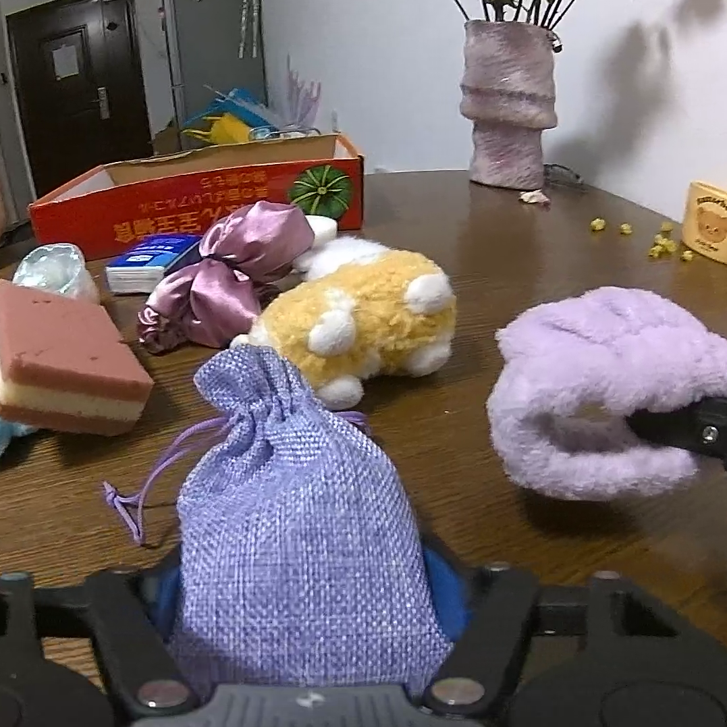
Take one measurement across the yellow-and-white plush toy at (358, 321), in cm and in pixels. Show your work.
True size ≈ 7.9 cm
Edges: (297, 283), (438, 370)
Size in the image = √((438 − 297)² + (370 − 283)²) = 166 px
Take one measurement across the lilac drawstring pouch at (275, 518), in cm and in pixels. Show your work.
True size ≈ 6.5 cm
Edges: (179, 520), (415, 516)
Size in the image = √((415 − 179)² + (520 − 516)²) = 236 px
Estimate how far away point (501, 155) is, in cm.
58.2
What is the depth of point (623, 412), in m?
0.123
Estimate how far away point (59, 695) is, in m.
0.054
